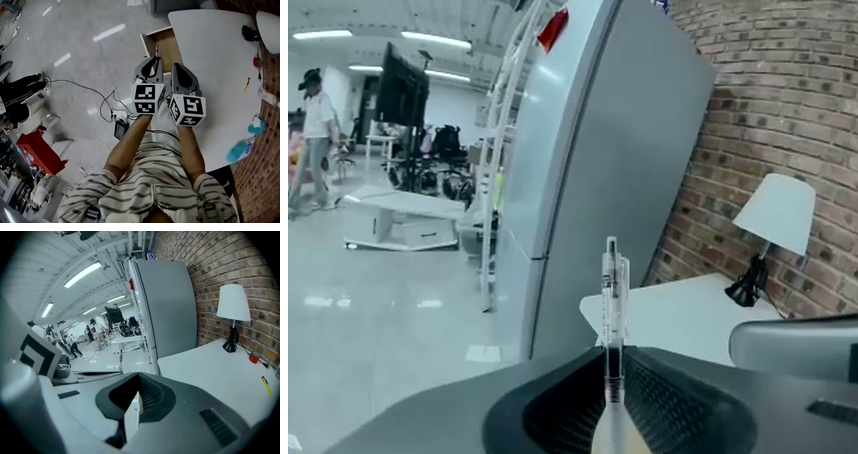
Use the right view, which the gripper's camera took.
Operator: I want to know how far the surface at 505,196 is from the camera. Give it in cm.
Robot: From the lens, the surface at 505,196 is about 86.5 centimetres away.
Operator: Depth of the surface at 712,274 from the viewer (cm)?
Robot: The distance between the lens and the surface at 712,274 is 60.8 centimetres.
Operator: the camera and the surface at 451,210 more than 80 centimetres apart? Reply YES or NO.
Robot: YES
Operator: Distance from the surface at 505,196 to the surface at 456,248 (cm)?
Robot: The actual distance between the surface at 456,248 and the surface at 505,196 is close to 120.1 centimetres.
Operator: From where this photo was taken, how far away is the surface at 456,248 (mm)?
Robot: The surface at 456,248 appears at a camera distance of 1757 millimetres.
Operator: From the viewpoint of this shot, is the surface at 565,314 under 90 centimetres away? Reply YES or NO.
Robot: YES
